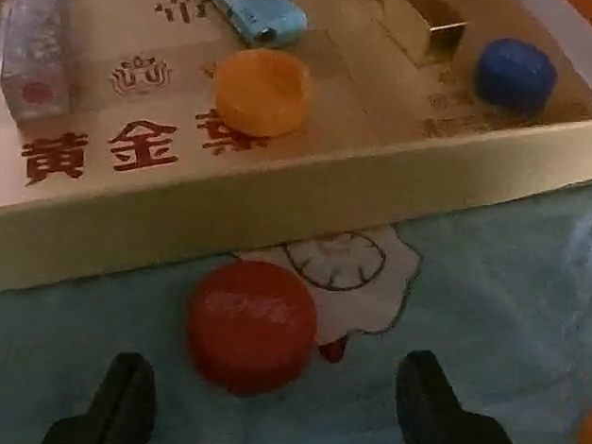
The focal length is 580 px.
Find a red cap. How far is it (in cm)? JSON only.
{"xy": [254, 326], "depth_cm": 12.6}
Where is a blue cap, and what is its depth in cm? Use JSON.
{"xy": [515, 71], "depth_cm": 19.0}
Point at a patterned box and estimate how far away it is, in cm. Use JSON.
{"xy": [42, 42], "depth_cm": 16.7}
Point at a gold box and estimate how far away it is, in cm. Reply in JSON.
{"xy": [405, 0], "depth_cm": 19.9}
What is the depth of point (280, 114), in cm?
17.0
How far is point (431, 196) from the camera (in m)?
0.15
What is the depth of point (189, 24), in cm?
20.6
